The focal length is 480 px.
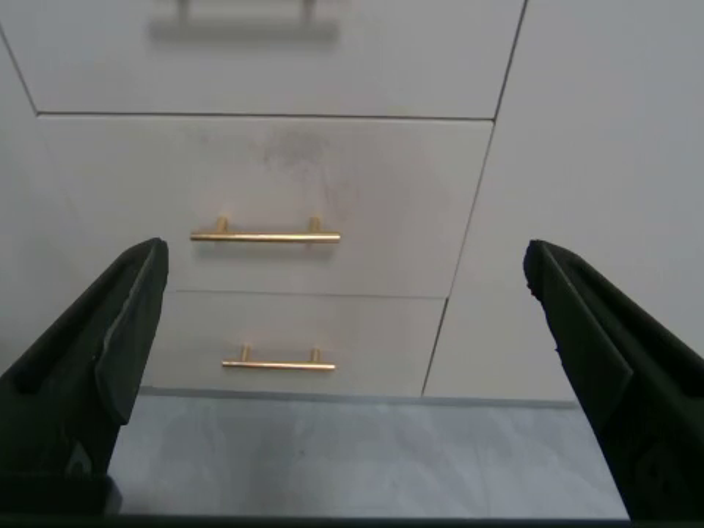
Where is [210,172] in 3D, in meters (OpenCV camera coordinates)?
(-0.133, -0.086, 0.443)

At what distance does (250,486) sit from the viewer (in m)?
0.63

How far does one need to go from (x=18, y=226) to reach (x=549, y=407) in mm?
723

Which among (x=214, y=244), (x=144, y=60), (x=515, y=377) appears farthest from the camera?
(x=515, y=377)

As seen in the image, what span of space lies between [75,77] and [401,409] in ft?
1.87

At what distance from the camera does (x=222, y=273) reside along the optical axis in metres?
0.54

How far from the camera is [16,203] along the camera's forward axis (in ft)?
1.53

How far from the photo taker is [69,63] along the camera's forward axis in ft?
1.20

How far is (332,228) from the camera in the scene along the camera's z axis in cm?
49.7

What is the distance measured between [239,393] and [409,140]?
473 millimetres

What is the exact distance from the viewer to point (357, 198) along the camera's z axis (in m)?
0.47

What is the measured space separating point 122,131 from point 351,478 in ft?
1.65

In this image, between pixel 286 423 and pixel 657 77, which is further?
pixel 286 423

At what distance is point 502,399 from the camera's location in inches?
29.78

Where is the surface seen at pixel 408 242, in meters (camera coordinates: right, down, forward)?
(0.058, -0.023, 0.514)

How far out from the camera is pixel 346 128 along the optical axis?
0.41m

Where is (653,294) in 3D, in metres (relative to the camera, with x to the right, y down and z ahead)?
(0.352, 0.035, 0.591)

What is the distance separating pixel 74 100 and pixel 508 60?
1.164 ft

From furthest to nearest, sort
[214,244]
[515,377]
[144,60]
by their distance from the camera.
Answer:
1. [515,377]
2. [214,244]
3. [144,60]

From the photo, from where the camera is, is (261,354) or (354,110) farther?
(261,354)

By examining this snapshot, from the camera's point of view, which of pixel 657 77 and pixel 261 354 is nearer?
pixel 657 77

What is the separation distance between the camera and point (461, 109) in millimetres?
406

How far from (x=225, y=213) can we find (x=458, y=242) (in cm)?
24.4
